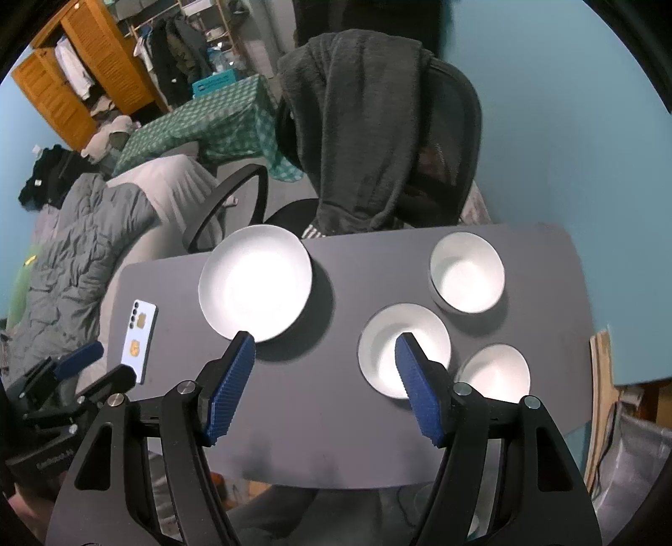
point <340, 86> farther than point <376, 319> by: 2.9 inches.
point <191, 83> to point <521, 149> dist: 79.4 inches.
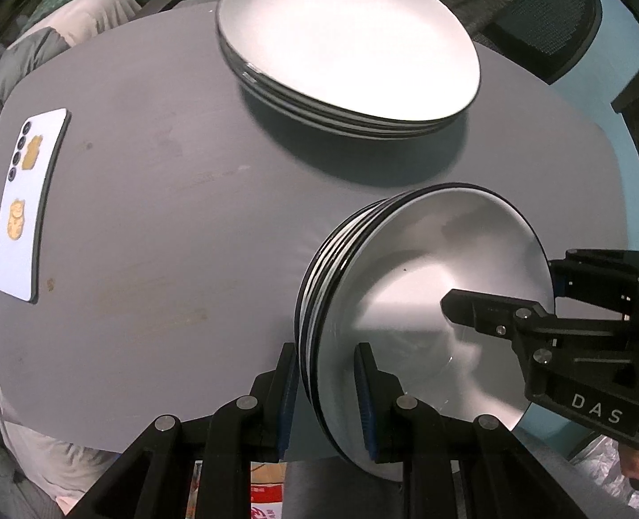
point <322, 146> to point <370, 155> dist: 1.2 inches.
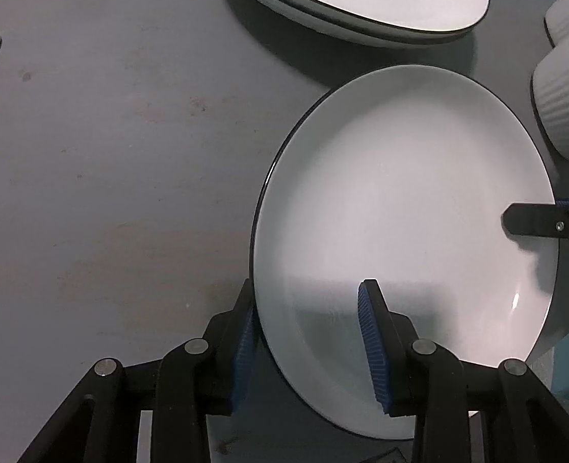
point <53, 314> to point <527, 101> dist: 13.0 inches.
